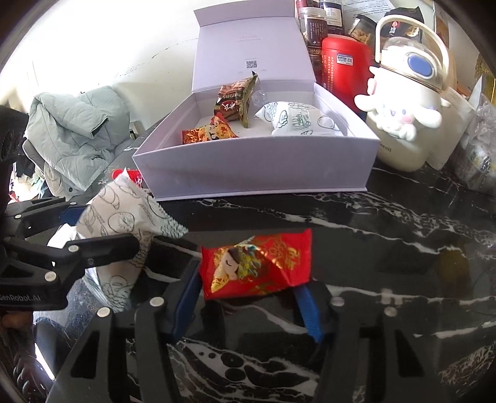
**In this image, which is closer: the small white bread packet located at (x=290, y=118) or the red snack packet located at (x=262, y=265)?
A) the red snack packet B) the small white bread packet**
A)

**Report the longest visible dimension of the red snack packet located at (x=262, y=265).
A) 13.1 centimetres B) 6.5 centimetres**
B)

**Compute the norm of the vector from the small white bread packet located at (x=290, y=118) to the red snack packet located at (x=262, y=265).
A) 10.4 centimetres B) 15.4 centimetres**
B)

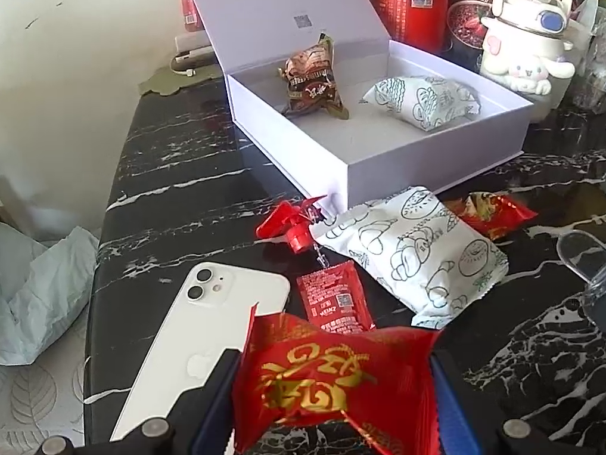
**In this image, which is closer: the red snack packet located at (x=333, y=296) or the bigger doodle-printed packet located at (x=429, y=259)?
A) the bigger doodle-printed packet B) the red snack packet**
A)

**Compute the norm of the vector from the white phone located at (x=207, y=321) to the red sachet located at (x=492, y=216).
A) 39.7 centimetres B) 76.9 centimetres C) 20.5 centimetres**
C)

